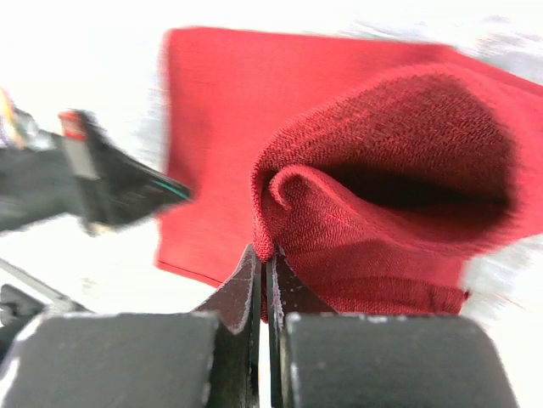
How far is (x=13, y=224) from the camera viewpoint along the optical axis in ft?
0.77

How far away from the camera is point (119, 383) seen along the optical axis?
3.0cm

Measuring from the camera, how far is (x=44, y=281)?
0.47 metres

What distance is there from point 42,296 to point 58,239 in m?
0.10

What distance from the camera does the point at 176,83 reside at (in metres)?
0.33

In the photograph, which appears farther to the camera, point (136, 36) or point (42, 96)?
point (42, 96)

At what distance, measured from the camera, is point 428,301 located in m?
0.24

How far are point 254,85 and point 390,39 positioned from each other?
11.5 centimetres

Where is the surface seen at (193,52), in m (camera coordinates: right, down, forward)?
(-0.072, -0.144, 0.313)

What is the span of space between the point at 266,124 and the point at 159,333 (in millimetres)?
276

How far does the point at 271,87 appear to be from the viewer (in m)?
0.29

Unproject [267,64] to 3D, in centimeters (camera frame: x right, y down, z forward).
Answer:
(-0.2, -12.0, 28.4)

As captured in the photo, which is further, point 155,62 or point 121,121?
point 121,121

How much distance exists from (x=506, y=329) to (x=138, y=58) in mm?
412

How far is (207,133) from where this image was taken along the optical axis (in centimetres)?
31.7

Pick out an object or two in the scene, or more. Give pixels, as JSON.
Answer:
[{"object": "napkin", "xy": [365, 204]}]

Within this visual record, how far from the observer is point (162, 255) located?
0.37 metres
